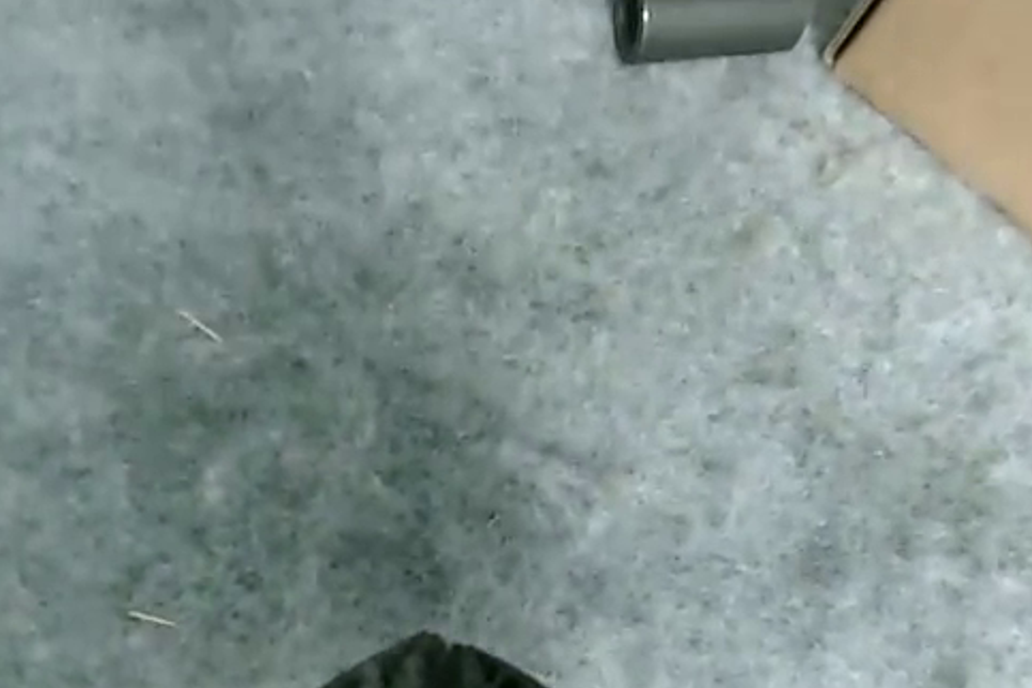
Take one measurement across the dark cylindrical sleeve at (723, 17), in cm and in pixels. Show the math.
Real span ≈ 3.8 cm
Endpoints: (612, 17), (810, 17)
Apparent span = 810 − 612 = 198 px
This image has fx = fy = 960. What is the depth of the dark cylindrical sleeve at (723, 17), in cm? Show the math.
Depth = focal length × real span ÷ apparent span = 960 × 3.8 ÷ 198 = 18.4 cm
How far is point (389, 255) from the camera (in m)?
0.173
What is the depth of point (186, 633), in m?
0.150
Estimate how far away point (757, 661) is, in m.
0.166
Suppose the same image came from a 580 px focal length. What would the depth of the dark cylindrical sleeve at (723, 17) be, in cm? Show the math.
Depth = focal length × real span ÷ apparent span = 580 × 3.8 ÷ 198 = 11.1 cm
